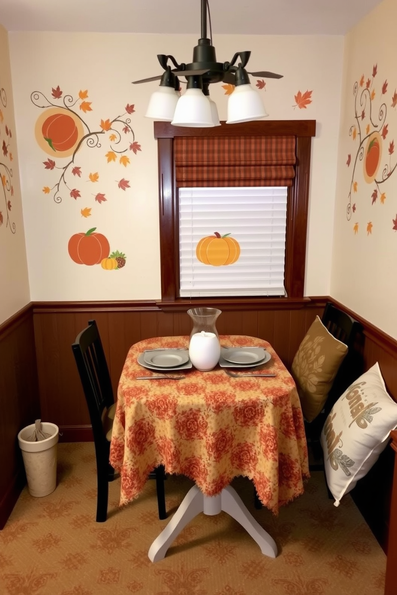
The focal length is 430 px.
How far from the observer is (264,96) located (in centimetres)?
258

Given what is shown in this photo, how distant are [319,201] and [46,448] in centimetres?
217

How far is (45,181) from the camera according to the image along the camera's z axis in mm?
2633

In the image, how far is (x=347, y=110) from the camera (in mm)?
2518

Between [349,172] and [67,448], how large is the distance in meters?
2.49

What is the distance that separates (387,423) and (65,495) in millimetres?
1745

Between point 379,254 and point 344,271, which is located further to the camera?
point 344,271

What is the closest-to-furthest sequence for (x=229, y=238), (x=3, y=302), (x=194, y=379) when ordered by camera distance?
1. (x=194, y=379)
2. (x=3, y=302)
3. (x=229, y=238)

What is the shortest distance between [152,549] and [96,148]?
2.17 meters

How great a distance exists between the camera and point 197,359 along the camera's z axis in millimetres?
1988

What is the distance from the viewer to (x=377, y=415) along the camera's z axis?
1830 millimetres

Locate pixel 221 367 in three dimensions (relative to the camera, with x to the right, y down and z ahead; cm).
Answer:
(11, 33, 205)

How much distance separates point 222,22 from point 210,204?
0.97 m

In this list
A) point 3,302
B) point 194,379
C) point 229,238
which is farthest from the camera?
point 229,238

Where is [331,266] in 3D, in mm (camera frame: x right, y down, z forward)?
(860, -204, 2818)

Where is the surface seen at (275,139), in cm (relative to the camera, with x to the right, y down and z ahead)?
(46, -94, 260)

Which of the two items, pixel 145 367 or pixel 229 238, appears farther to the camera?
pixel 229 238

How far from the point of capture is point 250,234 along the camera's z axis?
2.76 m

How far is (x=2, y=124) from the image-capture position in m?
2.36

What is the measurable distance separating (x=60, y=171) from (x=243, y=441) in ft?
6.18

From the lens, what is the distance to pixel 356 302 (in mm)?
2436

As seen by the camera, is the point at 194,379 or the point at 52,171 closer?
the point at 194,379

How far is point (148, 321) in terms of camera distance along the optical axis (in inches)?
111
